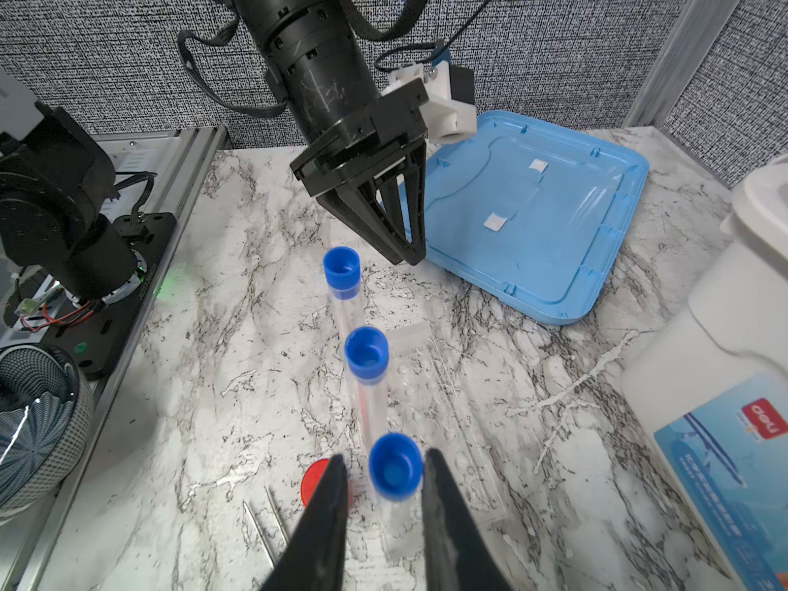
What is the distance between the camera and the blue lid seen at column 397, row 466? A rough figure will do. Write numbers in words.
Nine centimetres.
